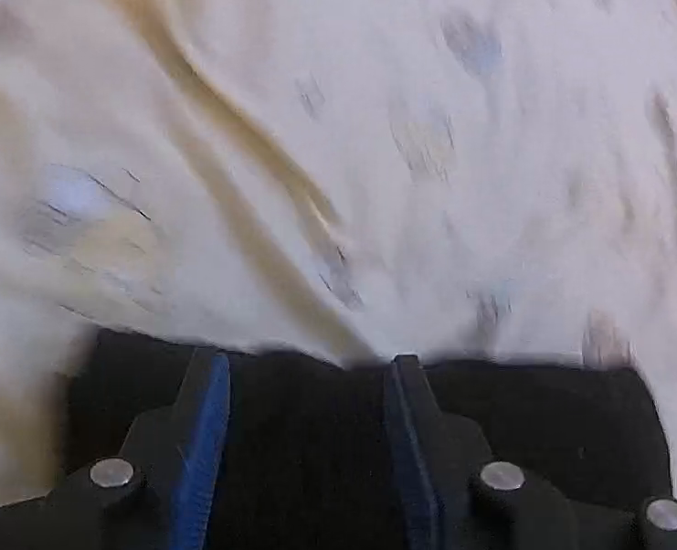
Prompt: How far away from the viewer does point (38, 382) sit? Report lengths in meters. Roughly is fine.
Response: ~0.16 m

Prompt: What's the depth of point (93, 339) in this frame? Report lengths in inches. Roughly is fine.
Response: ~7 in

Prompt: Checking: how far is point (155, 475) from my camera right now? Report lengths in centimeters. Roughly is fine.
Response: ~8 cm

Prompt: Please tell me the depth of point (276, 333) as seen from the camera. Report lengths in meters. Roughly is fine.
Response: ~0.22 m

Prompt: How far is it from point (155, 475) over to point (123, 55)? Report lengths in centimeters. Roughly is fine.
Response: ~18 cm

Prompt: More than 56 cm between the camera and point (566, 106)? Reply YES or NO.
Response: NO

